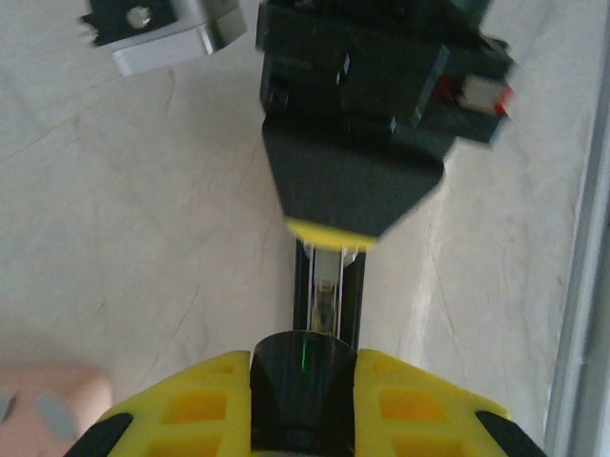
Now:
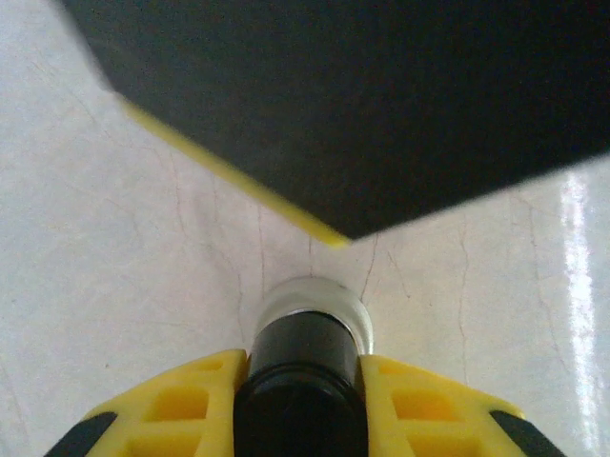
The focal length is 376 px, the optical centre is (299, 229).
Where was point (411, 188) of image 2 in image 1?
moved
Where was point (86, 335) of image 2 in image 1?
out of view
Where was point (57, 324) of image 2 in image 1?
out of view
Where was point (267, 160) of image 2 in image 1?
moved
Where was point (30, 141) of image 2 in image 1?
out of view
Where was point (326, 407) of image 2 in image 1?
moved
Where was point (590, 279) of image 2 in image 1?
out of view
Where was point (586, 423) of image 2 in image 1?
out of view
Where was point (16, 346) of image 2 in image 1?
out of view
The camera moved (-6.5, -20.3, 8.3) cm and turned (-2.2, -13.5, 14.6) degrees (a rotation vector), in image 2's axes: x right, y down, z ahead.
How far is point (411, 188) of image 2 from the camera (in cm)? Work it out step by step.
In image 1: it moved, so can't triangulate
Estimated depth ≈ 3.0 cm
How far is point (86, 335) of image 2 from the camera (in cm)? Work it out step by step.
In image 1: out of view, so can't triangulate
Estimated depth ≈ 13.0 cm
